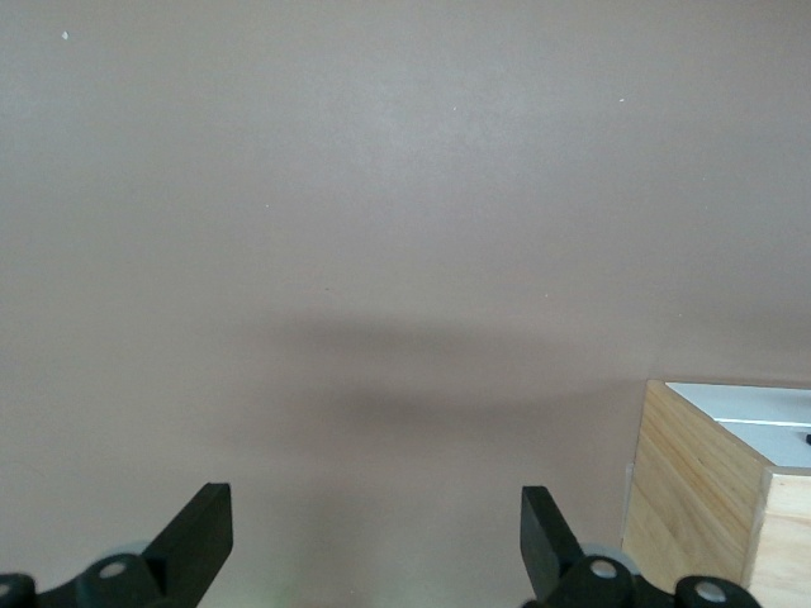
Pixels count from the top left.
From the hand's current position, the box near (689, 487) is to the right.
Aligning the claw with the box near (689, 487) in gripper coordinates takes 27 cm right and 13 cm down.
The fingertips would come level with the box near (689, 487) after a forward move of 27 cm.
